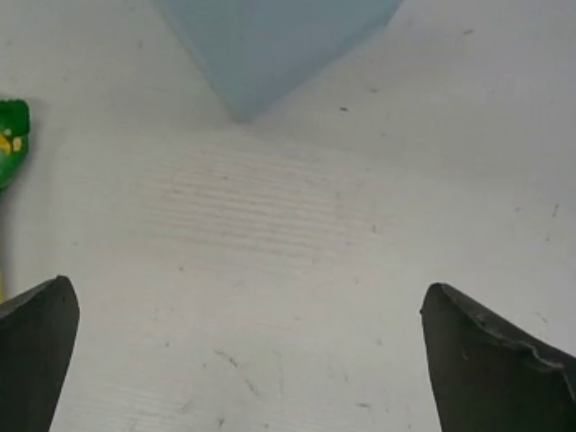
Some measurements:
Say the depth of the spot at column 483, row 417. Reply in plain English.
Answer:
0.110 meters.
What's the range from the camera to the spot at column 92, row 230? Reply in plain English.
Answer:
0.374 meters, roughly.
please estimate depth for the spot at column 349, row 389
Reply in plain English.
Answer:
Approximately 0.375 meters.
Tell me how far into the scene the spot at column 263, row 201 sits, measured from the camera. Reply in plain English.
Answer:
Depth: 0.382 meters.
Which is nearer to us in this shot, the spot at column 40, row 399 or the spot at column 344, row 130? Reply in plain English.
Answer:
It's the spot at column 40, row 399.
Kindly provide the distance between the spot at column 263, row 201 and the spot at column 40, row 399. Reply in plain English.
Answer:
Approximately 0.262 meters.
